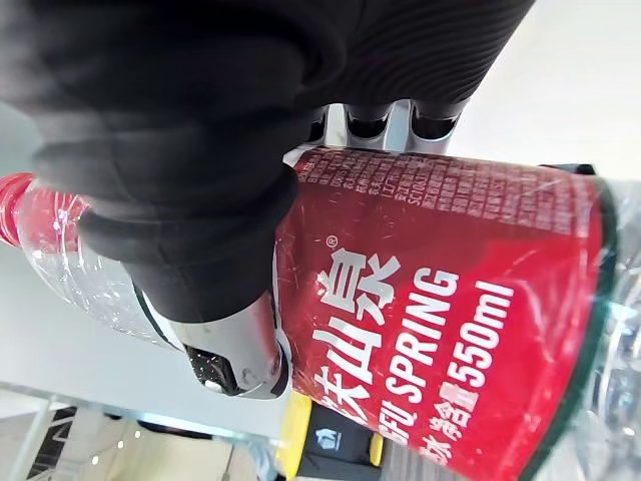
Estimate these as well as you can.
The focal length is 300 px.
[request] How far from the camera would you say the red label seen at (441, 331) is? In m, please. Roughly is fine.
[reply] 0.07 m
[request] How far from the camera would you say point (374, 215) is? In m, please. Roughly is fine.
[reply] 0.08 m
[request] How far from the camera would you say point (76, 200) is? In m, please. Roughly is fine.
[reply] 0.10 m
[request] How far from the camera would you say point (442, 413) is? In m, please. Roughly is fine.
[reply] 0.07 m
[request] How far from the camera would you say point (182, 114) is? In m, please. Roughly is fine.
[reply] 0.04 m
[request] How far from the camera would you say point (140, 226) is? In m, please. Roughly is fine.
[reply] 0.05 m
